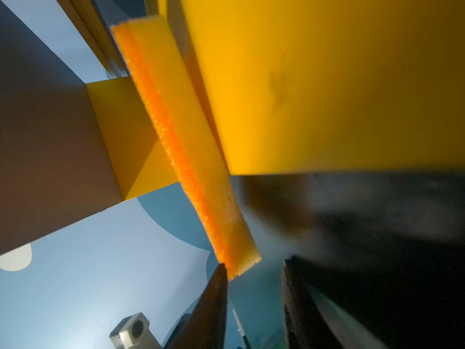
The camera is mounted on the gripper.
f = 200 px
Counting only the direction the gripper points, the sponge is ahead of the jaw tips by 2.1 centimeters.
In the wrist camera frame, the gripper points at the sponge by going up.
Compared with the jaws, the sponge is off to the left.
